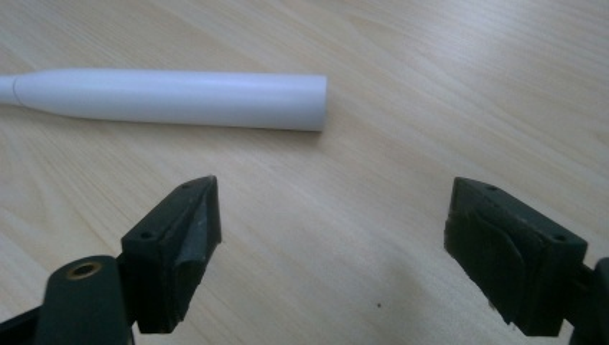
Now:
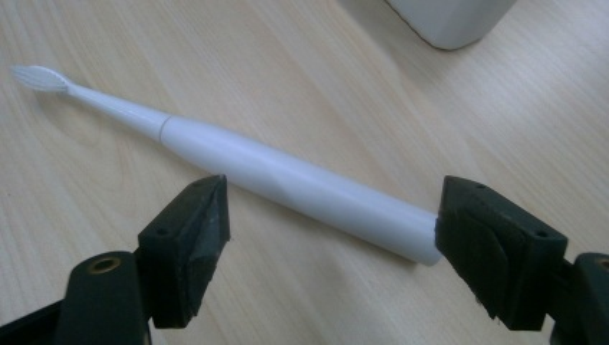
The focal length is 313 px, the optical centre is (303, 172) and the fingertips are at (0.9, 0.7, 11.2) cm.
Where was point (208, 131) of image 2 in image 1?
[64, 76]
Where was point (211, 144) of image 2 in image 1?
[69, 86]
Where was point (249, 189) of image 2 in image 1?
[126, 119]
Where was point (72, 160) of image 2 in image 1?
out of view
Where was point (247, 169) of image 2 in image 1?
[112, 97]
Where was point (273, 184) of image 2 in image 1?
[144, 104]
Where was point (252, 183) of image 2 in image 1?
[125, 112]
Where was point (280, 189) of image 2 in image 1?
[152, 106]
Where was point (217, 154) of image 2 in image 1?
[80, 95]
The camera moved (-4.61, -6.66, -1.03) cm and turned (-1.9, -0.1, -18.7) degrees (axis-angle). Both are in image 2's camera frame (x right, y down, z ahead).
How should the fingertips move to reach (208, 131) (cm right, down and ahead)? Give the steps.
Same point in image 1: (64, 76)
Lens distortion: small
Corrected for the turn = (64, 76) rotated by (1.9, 0.1, 18.7) degrees = (107, -8)
Shift in y = -8 - 131 = -139 px
Pixels from centre = -8 - 172 = -180 px
Depth = (focal length · move down - pixels from centre · move ahead) / shift = (313 · (-6.66) - (-180) · (-1.03)) / (-139) = (-2084.58 - 185.4) / (-139) = -2269.98 / (-139) = 16.3 cm
Right of the camera = (x - centre x) · depth / focal length = (208 - 303) · 16.3 / 313 = -4.9 cm
Down from the camera = (y - centre y) · depth / focal length = (131 - 172) · 16.3 / 313 = -2.1 cm
From the fingertips = (right, down, depth) - fingertips = (-4.9, -2.1, 16.3) - (0.9, 0.7, 11.2) = (-5.8, -2.8, 5.1) cm
If I closed now, would that point be between the fingertips? no
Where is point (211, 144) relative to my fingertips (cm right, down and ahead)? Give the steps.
Same point in image 1: (69, 86)
Lens distortion: small
Corrected for the turn = (69, 86) rotated by (1.9, 0.1, 18.7) degrees = (109, 3)
Shift in y = 3 - 144 = -141 px
Pixels from centre = 3 - 172 = -169 px
Depth = (focal length · move down - pixels from centre · move ahead) / shift = (313 · (-6.66) - (-169) · (-1.03)) / (-141) = (-2084.58 - 174.07) / (-141) = -2258.65 / (-141) = 16.0 cm
Right of the camera = (x - centre x) · depth / focal length = (211 - 303) · 16.0 / 313 = -4.7 cm
Down from the camera = (y - centre y) · depth / focal length = (144 - 172) · 16.0 / 313 = -1.4 cm
From the fingertips = (right, down, depth) - fingertips = (-4.7, -1.4, 16.0) - (0.9, 0.7, 11.2) = (-5.6, -2.1, 4.8) cm
If I closed now, would that point be between the fingertips? no
